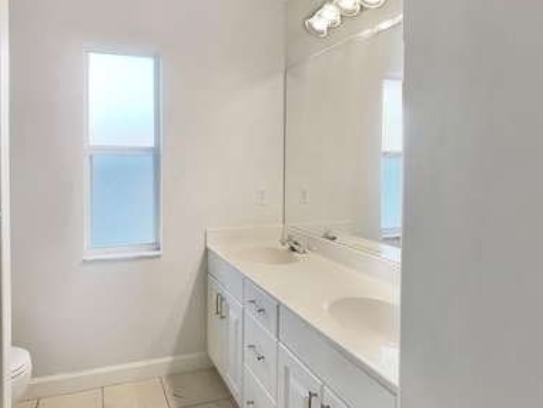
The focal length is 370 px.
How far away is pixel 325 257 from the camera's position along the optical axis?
7.45 feet

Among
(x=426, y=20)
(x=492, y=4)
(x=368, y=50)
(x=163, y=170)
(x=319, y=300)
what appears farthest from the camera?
(x=163, y=170)

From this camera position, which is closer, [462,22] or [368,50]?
[462,22]

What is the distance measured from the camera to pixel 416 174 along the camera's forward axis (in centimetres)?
78

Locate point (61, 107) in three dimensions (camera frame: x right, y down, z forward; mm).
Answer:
(-1242, -570, 1959)

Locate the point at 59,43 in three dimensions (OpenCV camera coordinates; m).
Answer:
(-1.25, -0.94, 1.91)

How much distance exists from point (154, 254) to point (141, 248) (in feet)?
0.37

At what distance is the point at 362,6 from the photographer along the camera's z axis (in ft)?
6.15

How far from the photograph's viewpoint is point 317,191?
2367 mm

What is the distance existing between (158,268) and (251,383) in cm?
91

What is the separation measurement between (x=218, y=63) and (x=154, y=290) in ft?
5.09

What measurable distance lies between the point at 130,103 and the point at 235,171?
836mm

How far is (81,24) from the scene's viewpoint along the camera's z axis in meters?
1.95

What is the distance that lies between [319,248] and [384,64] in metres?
1.10

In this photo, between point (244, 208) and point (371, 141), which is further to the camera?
point (244, 208)

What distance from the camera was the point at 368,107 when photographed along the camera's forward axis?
195 centimetres

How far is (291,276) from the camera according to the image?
1887 millimetres

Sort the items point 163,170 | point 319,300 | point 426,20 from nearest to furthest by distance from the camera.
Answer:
point 426,20, point 319,300, point 163,170

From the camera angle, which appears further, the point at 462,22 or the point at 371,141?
the point at 371,141

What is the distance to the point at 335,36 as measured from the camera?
6.86ft

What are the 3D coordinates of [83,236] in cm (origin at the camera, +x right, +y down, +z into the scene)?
(-116, 19, 212)

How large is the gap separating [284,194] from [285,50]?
3.36ft

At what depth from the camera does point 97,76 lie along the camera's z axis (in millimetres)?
2103
